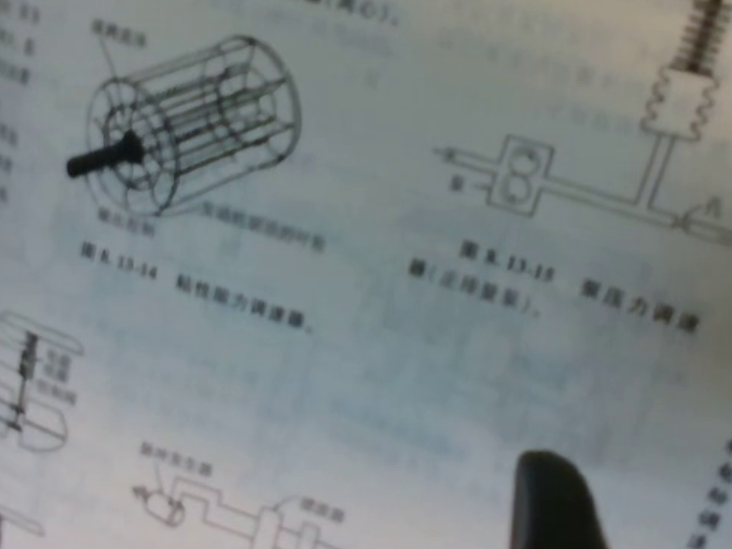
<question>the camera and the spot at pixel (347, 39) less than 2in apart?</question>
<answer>no</answer>
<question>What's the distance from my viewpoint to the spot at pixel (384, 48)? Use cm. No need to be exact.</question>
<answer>Looks like 13cm.</answer>
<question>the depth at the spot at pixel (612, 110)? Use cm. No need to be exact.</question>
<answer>I'd say 12cm.</answer>
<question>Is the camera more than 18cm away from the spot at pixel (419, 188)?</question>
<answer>no</answer>
